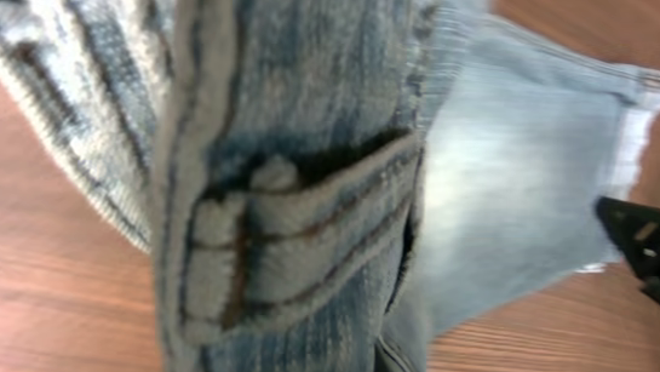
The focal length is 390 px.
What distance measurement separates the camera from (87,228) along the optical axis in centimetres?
23.6

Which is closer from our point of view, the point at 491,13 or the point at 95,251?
the point at 95,251

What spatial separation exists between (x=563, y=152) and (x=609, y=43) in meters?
0.10

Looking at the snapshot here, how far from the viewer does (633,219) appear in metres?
0.38

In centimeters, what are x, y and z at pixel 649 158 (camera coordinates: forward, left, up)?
(42.2, -33.2, 2.9)

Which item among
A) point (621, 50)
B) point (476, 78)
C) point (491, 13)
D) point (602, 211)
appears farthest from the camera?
point (602, 211)

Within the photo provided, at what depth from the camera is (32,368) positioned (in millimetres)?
242

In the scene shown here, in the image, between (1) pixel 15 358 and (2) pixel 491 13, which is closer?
(1) pixel 15 358

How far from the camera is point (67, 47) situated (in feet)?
0.66

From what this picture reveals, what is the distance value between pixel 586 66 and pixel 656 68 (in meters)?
0.09

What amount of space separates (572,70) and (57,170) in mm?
422

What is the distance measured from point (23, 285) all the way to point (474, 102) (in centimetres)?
35.7

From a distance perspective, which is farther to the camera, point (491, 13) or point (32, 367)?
point (491, 13)

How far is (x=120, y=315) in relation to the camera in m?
0.26

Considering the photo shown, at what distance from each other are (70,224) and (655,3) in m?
0.52

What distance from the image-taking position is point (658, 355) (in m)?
0.52

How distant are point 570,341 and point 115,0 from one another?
525 mm

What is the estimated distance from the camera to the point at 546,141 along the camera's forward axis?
392 millimetres

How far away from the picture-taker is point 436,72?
1.048ft

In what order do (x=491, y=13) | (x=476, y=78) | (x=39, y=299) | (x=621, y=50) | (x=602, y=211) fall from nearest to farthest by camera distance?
(x=39, y=299) → (x=491, y=13) → (x=476, y=78) → (x=621, y=50) → (x=602, y=211)

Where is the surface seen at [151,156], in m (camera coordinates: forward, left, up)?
(0.228, 0.106, 0.017)

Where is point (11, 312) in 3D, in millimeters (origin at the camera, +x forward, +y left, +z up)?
(230, 196, -78)

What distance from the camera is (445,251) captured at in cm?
35.0
